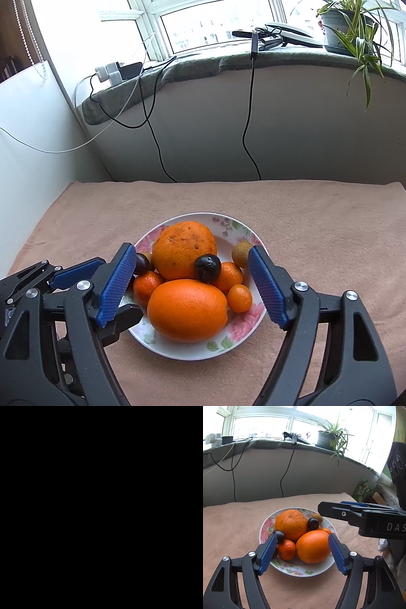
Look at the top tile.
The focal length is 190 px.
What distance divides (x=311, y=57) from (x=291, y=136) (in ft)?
0.590

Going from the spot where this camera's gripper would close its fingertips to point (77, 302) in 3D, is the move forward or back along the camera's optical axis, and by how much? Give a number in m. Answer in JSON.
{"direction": "back", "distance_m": 0.073}

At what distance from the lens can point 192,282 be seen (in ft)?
0.541

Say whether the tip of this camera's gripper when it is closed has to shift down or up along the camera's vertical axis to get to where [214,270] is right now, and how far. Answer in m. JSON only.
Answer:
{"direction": "down", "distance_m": 0.029}

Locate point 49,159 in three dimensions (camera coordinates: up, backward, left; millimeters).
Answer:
(121, -404, 432)

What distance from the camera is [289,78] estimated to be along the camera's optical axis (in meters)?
0.281

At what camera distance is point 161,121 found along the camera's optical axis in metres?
0.419

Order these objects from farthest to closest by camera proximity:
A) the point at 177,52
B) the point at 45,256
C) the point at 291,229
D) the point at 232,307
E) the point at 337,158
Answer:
1. the point at 177,52
2. the point at 337,158
3. the point at 45,256
4. the point at 291,229
5. the point at 232,307

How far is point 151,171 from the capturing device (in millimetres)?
552

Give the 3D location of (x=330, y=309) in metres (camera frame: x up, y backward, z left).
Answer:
(-0.047, -0.062, -0.058)

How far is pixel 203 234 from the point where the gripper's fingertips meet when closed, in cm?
7.3

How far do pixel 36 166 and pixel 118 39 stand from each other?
73.3 centimetres

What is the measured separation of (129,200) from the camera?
35.8 cm

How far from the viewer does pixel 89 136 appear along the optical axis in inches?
20.38

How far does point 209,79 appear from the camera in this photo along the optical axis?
0.326 metres

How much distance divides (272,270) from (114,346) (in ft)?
0.719

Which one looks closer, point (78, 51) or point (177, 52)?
point (78, 51)

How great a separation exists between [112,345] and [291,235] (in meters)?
0.272

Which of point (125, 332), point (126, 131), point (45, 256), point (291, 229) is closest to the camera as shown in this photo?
point (125, 332)

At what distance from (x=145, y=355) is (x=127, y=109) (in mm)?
498

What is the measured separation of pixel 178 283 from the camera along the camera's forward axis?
16.5 cm

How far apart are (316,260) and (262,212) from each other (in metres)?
0.104

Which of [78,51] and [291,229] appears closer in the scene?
[291,229]

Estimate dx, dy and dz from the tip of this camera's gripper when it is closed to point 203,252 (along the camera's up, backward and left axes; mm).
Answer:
(-17, -60, -8)

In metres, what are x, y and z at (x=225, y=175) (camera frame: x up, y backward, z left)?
(0.069, -0.490, -0.059)

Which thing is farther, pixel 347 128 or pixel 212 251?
pixel 347 128

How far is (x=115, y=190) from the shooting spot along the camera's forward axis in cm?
39.4
